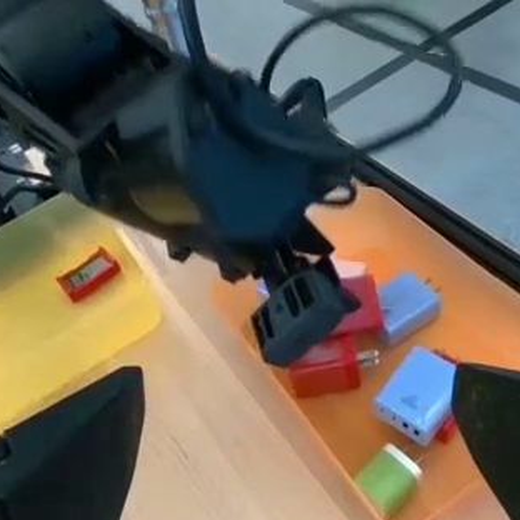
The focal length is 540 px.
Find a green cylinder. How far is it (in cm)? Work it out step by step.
Location: (392, 475)
Edges: (369, 501), (409, 457)
Span in pixels = √((409 − 369)² + (501 − 457)²) = 59 px
True span ≈ 4.2 cm
Depth = focal length × true span ÷ span in pixels = 540 × 4.2 ÷ 59 = 38.4 cm
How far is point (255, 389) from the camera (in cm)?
47.3
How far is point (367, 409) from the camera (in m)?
0.437
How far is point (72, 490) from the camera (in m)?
0.074
